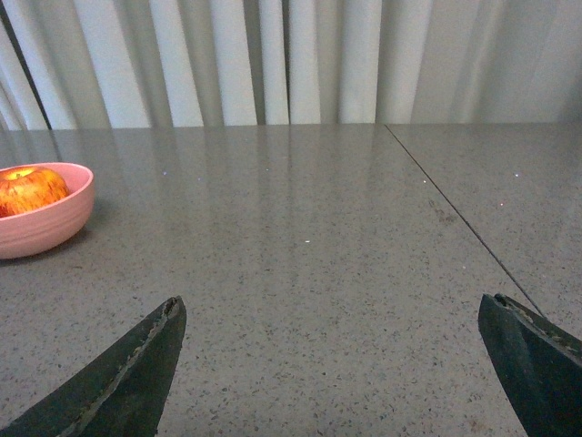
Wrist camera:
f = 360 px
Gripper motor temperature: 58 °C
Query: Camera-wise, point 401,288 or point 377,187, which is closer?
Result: point 401,288
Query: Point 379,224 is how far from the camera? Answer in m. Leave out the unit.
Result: 0.369
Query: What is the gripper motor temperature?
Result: The gripper motor temperature is 58 °C.
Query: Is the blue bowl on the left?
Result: The bowl on the left is pink, not blue.
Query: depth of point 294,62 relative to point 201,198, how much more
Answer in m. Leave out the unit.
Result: 0.210
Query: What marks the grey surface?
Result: Fine speckles and a thin dark line
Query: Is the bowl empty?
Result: No, there is a piece of fruit in it.
